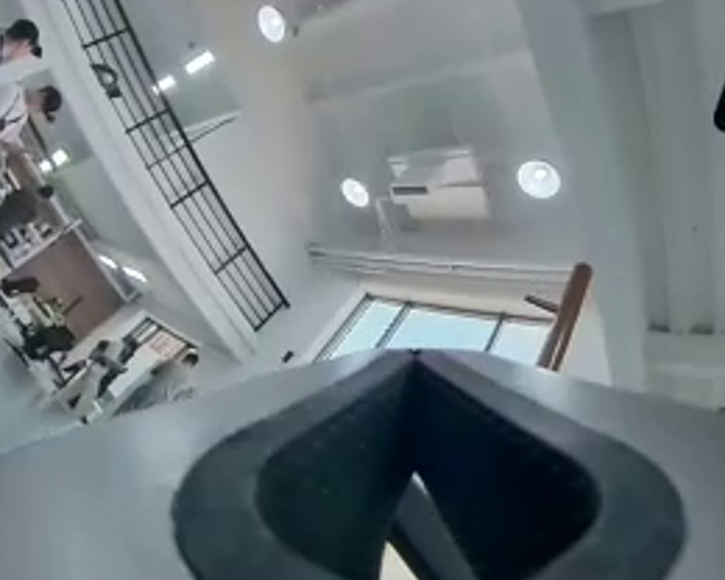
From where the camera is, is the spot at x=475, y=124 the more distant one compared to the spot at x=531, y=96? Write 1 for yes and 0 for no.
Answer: 1
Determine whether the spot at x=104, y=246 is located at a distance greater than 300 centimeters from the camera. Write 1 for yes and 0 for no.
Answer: 1
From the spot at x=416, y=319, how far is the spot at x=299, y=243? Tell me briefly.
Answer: About 263 centimeters.
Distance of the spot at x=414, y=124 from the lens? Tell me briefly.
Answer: 589 centimeters, roughly.
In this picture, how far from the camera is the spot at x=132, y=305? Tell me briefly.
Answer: It's 782 centimeters away.
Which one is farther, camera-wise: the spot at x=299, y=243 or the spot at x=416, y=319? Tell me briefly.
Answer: My answer is the spot at x=299, y=243.
